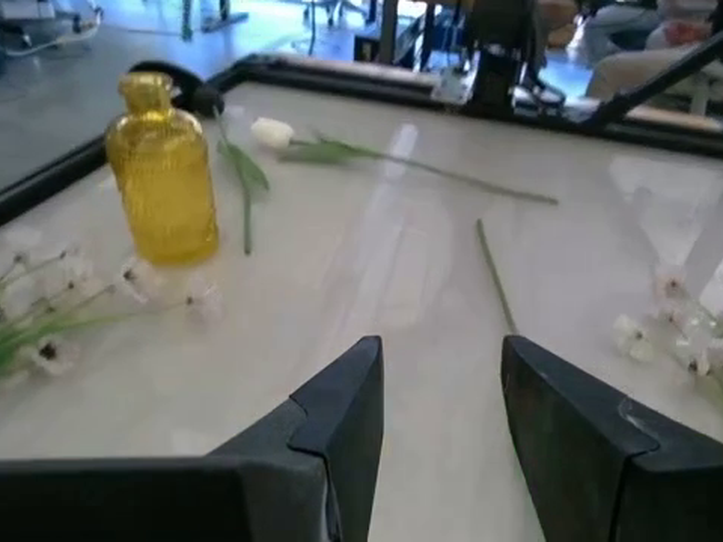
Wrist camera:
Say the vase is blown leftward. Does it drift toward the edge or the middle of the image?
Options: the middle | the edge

the edge

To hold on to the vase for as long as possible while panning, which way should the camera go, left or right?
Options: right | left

left

